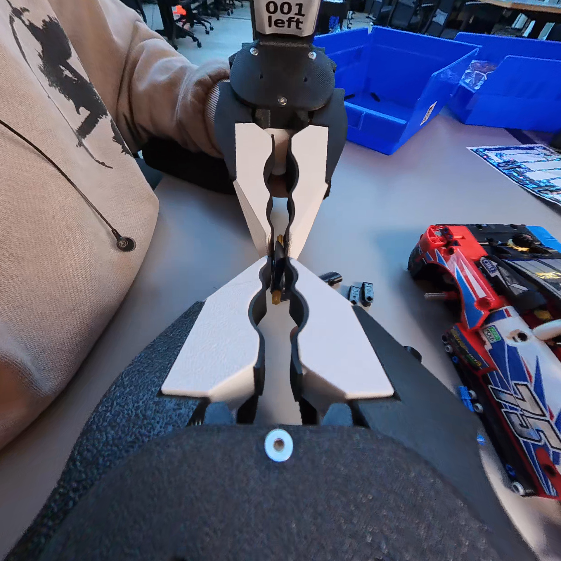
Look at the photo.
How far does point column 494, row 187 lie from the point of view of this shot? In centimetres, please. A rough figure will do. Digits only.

33

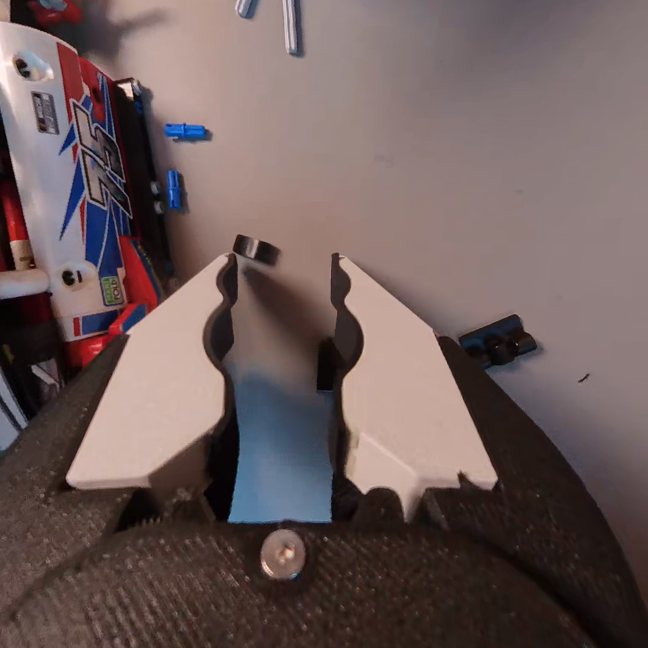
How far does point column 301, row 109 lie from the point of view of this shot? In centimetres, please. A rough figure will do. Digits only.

14

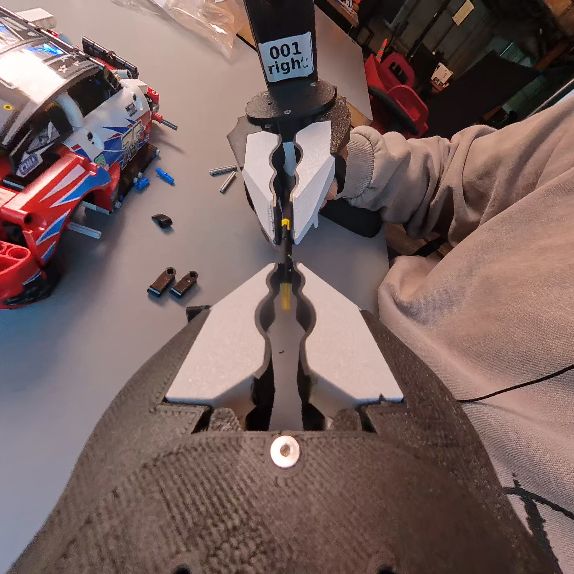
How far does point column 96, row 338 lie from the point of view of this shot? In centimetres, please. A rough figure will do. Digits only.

14

